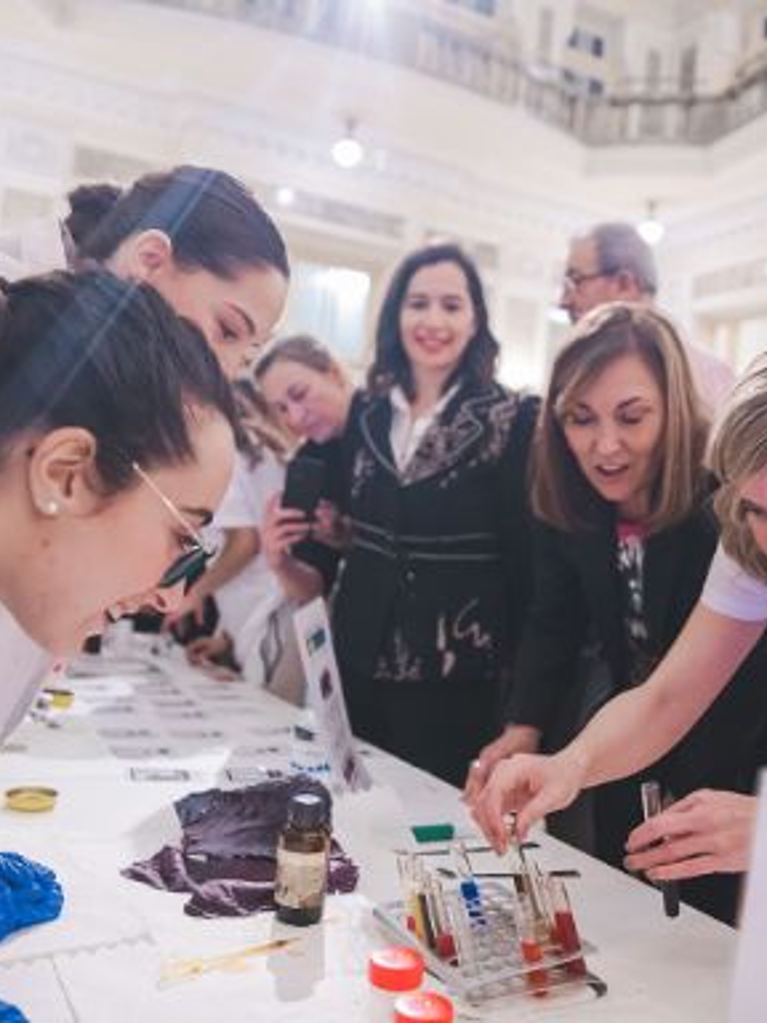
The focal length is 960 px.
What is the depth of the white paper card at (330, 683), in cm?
151.3
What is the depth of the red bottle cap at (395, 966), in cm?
87.5
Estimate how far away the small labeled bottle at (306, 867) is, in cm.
100.5
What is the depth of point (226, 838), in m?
1.143
